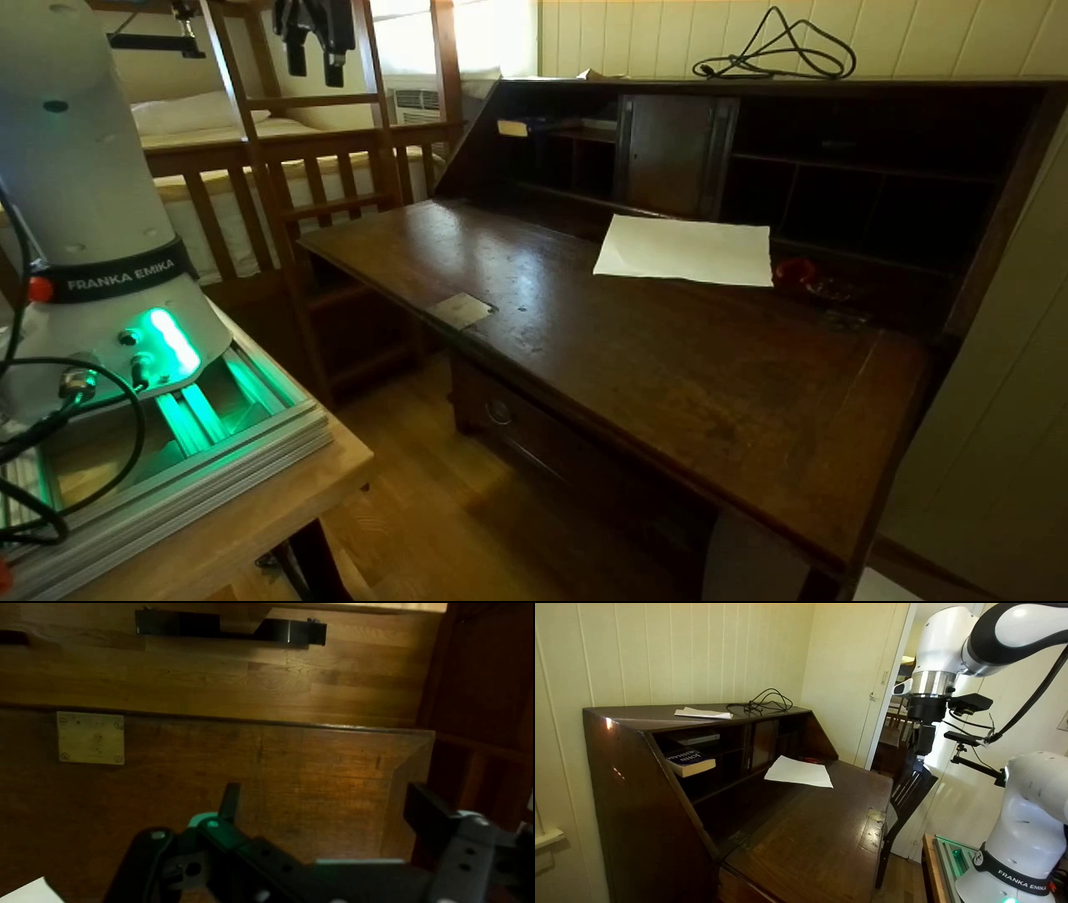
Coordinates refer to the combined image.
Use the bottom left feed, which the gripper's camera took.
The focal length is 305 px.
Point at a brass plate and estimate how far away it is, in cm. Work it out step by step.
Position in the image: (91, 738)
Opposite edges: (89, 763), (91, 713)
Span in pixels = √((91 − 89)² + (763 − 713)²) = 50 px
True span ≈ 6.5 cm
Depth = focal length × true span / span in pixels = 305 × 6.5 / 50 = 39.6 cm
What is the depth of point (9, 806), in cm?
39.9
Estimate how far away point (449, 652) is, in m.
1.19
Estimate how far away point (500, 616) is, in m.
0.99
